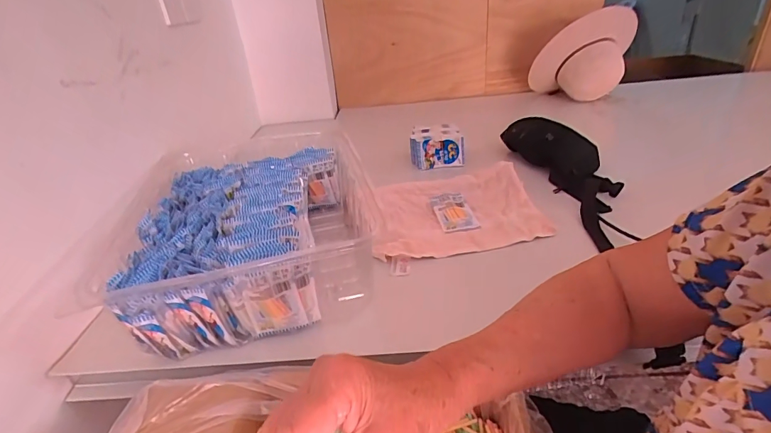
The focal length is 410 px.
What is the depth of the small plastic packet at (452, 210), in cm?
72.7
